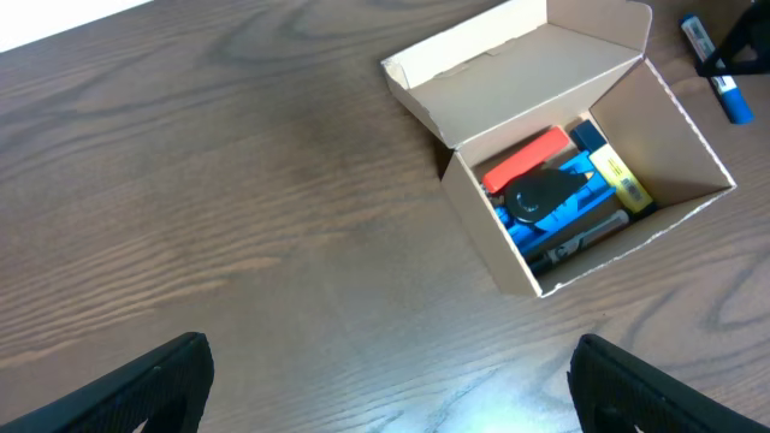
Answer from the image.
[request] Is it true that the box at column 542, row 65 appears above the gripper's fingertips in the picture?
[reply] Yes.
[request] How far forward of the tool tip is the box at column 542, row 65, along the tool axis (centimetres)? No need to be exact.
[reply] About 33cm.
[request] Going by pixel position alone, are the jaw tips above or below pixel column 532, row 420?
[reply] Above.
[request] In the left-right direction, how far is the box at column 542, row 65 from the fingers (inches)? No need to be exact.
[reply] Right: 6in.
